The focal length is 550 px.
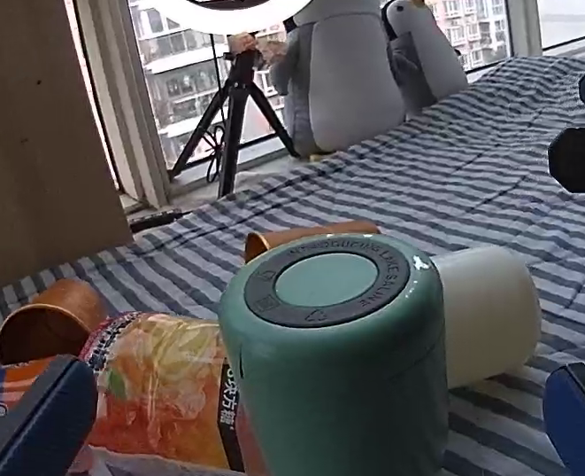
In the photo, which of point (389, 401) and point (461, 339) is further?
point (461, 339)

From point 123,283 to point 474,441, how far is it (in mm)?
347

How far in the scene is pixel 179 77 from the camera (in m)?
0.718

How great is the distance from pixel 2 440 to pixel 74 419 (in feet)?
0.073

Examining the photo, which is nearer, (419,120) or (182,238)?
(182,238)

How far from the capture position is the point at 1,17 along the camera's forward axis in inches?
19.22

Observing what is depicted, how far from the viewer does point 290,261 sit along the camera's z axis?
0.640 feet

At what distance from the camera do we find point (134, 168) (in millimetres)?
688

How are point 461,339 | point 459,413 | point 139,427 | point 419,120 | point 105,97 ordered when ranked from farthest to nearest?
point 419,120, point 105,97, point 459,413, point 461,339, point 139,427

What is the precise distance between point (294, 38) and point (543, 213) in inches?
17.64

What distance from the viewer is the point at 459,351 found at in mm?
240

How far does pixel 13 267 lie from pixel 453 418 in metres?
0.474

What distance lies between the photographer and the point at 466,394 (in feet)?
0.889

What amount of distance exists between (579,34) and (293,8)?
1113 mm

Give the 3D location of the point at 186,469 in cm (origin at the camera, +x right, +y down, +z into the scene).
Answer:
(-4.7, 10.1, 22.0)

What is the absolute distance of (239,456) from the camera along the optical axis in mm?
203

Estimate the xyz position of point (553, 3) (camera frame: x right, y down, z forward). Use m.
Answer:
(0.676, -0.599, 1.200)

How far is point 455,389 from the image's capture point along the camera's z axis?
277 mm

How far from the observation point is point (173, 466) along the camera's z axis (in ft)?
0.727

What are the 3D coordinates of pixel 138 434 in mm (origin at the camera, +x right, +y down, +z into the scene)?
(-67, 86, 220)

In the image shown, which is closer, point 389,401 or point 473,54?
point 389,401

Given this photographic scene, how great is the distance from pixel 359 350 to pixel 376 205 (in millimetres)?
390

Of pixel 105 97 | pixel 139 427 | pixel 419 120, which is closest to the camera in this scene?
pixel 139 427
